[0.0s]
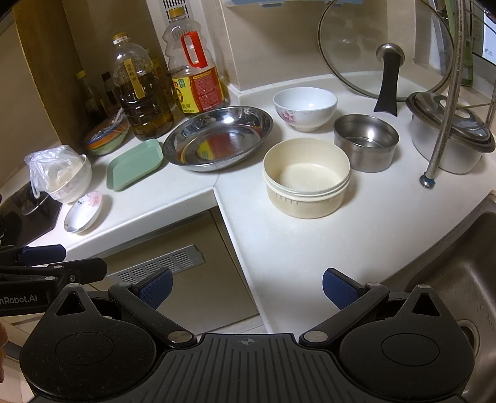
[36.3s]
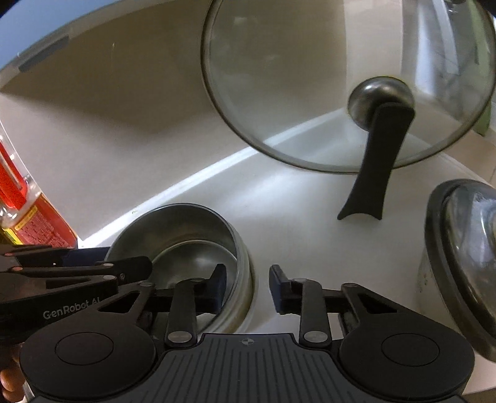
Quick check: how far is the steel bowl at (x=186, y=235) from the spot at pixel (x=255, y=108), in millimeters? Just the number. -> 185
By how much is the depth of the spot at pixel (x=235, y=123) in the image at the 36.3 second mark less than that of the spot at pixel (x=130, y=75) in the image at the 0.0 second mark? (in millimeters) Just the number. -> 131
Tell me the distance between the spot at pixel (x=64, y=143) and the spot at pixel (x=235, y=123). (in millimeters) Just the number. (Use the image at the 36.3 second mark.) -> 189
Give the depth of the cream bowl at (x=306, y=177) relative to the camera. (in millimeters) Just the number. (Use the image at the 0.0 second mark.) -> 337
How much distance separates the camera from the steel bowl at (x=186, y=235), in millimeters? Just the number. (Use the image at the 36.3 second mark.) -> 177
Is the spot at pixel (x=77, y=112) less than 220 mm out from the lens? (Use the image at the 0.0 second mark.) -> no
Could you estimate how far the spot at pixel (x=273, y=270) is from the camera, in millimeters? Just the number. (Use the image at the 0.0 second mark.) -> 251
